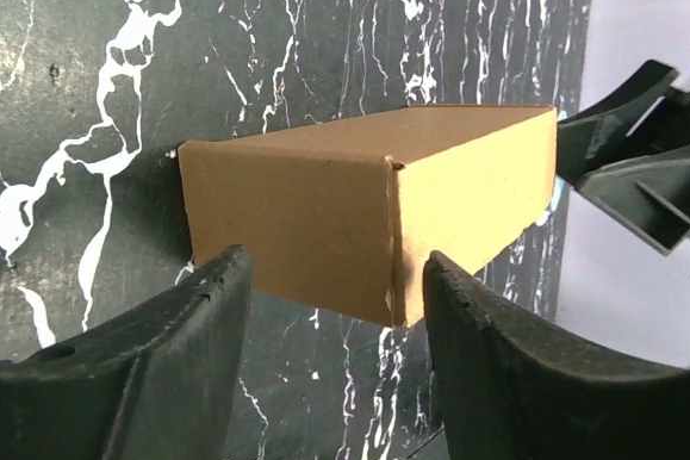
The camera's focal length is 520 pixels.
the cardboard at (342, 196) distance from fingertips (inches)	0.7
